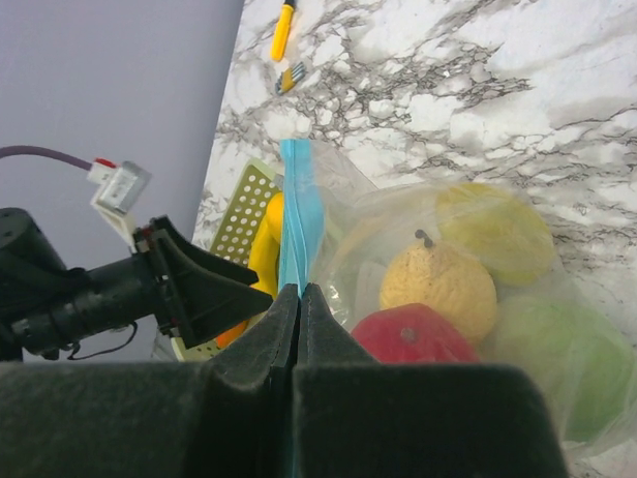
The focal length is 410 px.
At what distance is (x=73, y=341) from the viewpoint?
1.119 ft

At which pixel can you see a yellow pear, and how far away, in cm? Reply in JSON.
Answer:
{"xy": [442, 282], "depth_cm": 22.6}

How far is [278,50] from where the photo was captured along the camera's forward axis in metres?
0.619

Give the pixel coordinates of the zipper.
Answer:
(300,222)

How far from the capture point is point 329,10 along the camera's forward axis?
22.11 inches

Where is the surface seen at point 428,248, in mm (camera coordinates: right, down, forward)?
(64, 6, 235)

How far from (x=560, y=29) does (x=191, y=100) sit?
61.7 cm

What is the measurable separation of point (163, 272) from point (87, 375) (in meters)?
0.322

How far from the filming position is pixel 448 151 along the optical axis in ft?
1.310

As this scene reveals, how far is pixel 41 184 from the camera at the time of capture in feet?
2.065

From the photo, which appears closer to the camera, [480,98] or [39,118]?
[480,98]

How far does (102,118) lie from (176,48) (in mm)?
185

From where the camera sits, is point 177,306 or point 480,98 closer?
point 177,306

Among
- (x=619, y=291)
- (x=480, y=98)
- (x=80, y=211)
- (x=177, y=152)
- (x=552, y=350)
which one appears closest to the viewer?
(x=552, y=350)

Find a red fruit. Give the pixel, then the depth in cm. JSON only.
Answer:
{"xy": [411, 334], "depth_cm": 18.5}

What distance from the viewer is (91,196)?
0.677 meters

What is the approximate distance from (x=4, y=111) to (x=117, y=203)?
0.418m

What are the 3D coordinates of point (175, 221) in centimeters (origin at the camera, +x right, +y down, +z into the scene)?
(-27.5, -3.3, 78.0)

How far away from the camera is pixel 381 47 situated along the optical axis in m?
0.483

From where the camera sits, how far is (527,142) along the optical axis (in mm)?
346
